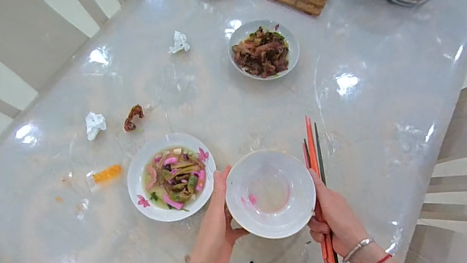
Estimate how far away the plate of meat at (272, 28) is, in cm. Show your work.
Endpoints: (228, 49), (299, 49)
Physical size ≈ 17.2 cm
Size in pixels = 299 − 228 = 71 px
Focal length ≈ 250 px
Depth = focal length × physical size ÷ size in pixels = 250 × 17.2 ÷ 71 = 60.6 cm
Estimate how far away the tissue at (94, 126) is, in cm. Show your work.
Endpoints: (91, 111), (91, 140)
Physical size ≈ 6.3 cm
Size in pixels = 140 − 111 = 29 px
Depth = focal length × physical size ÷ size in pixels = 250 × 6.3 ÷ 29 = 54.3 cm
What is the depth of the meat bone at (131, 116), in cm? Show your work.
Endpoints: (141, 106), (125, 130)
Physical size ≈ 6.4 cm
Size in pixels = √((141 − 125)² + (130 − 106)²) = 29 px
Depth = focal length × physical size ÷ size in pixels = 250 × 6.4 ÷ 29 = 55.2 cm
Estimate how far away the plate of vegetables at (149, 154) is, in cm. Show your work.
Endpoints: (127, 177), (213, 177)
Physical size ≈ 17.5 cm
Size in pixels = 213 − 127 = 86 px
Depth = focal length × physical size ÷ size in pixels = 250 × 17.5 ÷ 86 = 50.9 cm
